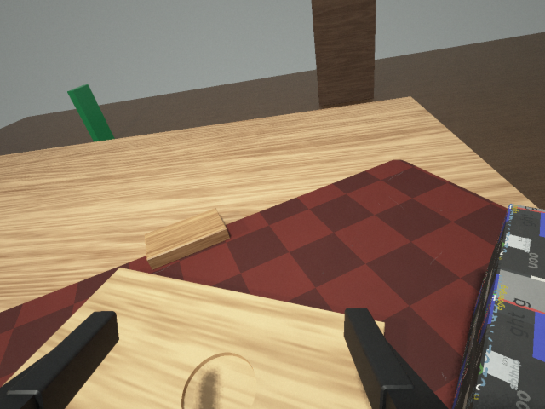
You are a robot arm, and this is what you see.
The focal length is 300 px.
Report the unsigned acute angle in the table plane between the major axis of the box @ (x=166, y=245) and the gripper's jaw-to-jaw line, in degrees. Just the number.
23

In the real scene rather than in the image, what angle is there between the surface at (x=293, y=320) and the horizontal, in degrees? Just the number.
0

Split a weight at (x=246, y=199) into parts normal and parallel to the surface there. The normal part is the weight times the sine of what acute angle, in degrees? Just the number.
90

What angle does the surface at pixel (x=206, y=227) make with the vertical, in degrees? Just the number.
90

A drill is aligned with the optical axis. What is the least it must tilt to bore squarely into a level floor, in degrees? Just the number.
56

